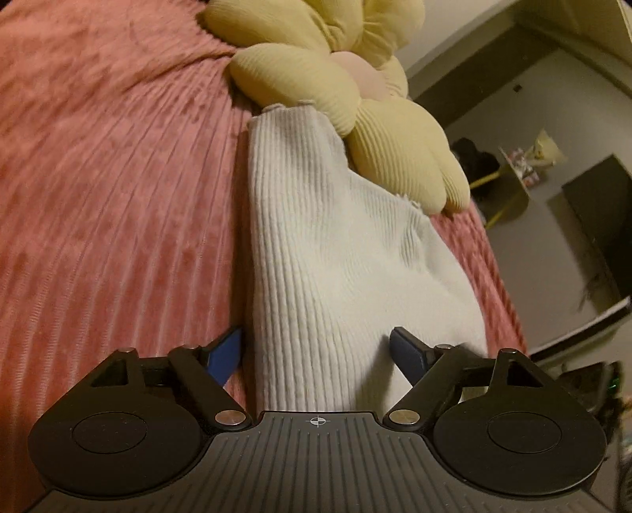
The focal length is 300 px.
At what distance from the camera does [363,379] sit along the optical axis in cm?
12.9

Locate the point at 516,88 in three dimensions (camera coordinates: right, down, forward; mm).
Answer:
(1976, -1726, 2064)

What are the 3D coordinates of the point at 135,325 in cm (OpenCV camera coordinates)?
(-8.2, 2.9, 11.4)

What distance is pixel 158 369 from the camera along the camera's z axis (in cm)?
8.2

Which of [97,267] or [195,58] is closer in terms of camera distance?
[97,267]

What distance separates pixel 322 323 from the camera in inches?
5.09

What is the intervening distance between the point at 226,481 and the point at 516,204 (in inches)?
94.49

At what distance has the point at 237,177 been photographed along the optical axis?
0.198m

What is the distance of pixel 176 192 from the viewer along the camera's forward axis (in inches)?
6.32

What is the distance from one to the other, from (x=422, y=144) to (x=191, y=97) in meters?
0.277

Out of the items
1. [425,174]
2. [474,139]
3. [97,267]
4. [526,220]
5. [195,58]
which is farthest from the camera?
[474,139]

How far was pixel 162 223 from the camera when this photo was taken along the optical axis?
0.146 metres

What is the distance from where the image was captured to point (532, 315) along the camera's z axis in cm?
152.2

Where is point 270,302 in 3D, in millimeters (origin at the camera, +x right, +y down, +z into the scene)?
(-21, 18, 131)

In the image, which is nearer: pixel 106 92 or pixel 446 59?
pixel 106 92

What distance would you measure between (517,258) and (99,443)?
88.28 inches

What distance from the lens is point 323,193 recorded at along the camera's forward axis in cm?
18.1

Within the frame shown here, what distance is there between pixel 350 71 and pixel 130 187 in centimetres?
38.4

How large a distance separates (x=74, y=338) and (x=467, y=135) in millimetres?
3122

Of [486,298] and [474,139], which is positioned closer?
[486,298]

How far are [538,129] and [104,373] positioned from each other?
2.832 meters

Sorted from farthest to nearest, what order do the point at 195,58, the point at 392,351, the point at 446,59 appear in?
the point at 446,59 > the point at 195,58 > the point at 392,351

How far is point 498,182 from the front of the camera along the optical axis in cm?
193.5
